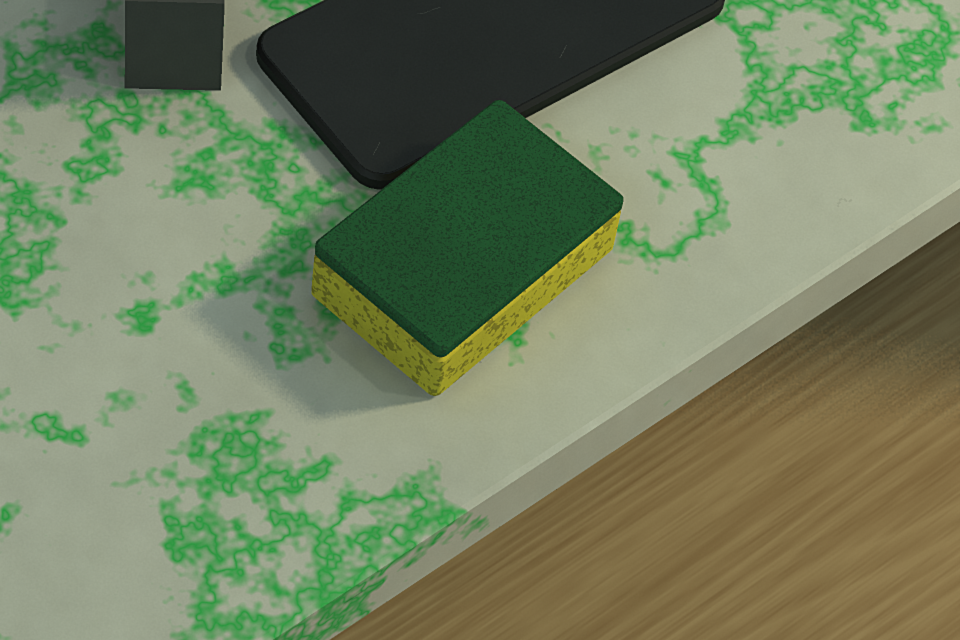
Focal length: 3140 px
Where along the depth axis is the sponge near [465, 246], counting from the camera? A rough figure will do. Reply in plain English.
1016 millimetres, roughly.
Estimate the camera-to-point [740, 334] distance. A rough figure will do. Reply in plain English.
It's roughly 1047 millimetres from the lens.
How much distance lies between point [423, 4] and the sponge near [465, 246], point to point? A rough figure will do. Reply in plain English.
Looks like 122 millimetres.
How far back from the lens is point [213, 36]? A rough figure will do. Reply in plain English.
Somewhere near 1056 millimetres.
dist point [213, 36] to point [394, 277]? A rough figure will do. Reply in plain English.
Around 114 millimetres.
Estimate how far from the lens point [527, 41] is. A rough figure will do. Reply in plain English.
1095 millimetres or so.
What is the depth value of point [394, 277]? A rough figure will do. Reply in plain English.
Somewhere near 1006 millimetres.
